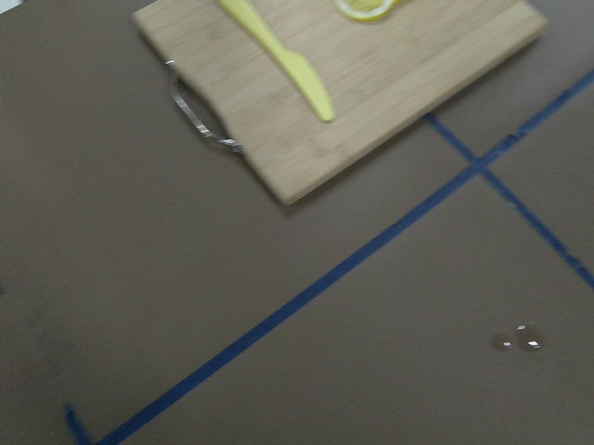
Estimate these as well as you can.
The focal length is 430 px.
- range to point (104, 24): 39.5 centimetres.
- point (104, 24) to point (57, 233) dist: 19.7 centimetres.
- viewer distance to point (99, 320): 34.0 centimetres.
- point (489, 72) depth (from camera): 38.1 centimetres.
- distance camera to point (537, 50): 38.3 centimetres.
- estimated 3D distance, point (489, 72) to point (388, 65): 9.0 centimetres.
